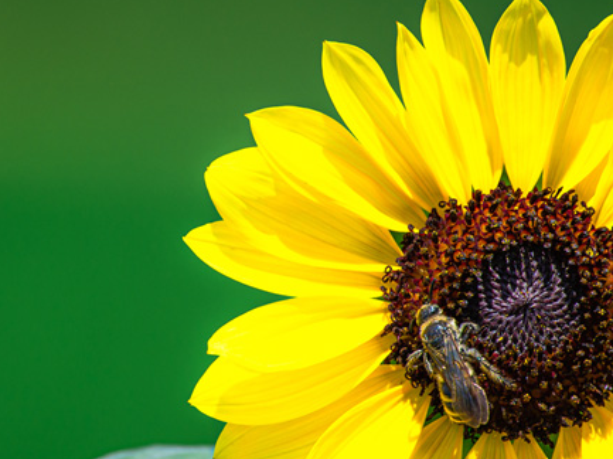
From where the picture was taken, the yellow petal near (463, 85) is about 6.2 inches away.
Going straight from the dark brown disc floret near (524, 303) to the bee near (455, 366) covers 0.5 inches.
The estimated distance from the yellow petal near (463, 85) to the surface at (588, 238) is 0.9 inches.
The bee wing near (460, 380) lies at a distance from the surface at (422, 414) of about 0.4 inches.
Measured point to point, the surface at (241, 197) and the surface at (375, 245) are 0.7 inches apart.
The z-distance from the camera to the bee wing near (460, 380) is 6.0 inches.
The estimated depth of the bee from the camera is 6.0 inches.
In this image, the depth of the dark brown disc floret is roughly 6.3 inches.
